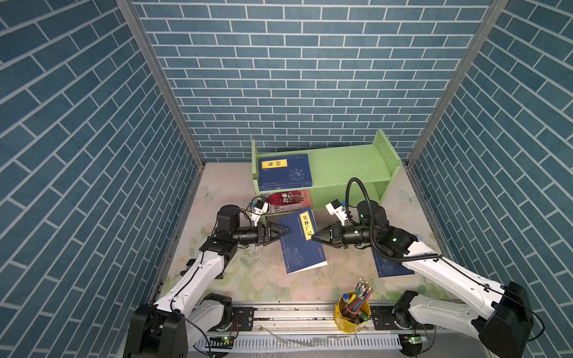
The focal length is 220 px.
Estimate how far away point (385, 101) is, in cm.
100.0
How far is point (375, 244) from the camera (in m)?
0.57
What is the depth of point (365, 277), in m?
0.85
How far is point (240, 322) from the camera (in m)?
0.74
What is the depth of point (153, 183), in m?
0.88
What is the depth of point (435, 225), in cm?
105.4
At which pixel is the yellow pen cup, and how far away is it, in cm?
(352, 310), 69.0 cm
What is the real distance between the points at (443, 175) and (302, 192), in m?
0.65
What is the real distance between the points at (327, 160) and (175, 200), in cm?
73.7
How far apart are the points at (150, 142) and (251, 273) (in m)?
0.65
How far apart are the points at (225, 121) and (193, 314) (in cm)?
83.1
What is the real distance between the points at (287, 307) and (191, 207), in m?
0.64
